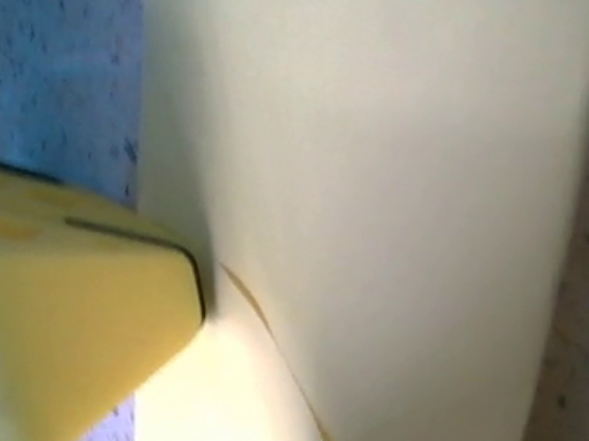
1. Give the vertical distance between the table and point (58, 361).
About 30 millimeters.
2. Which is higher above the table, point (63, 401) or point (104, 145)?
Point (63, 401).
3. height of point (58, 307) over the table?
About 29 millimeters.
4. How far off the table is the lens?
About 67 millimeters.
